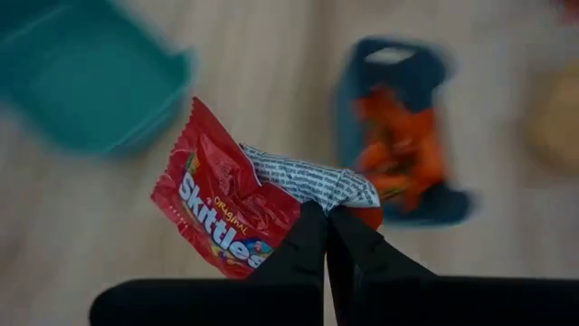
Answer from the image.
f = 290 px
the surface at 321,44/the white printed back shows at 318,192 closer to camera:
the white printed back shows at 318,192
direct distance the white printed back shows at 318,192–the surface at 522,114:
14.6 in
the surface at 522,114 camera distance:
13.7 in
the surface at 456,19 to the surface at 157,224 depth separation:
5.4 in
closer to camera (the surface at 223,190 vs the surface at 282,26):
the surface at 223,190
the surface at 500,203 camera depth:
12.1 in
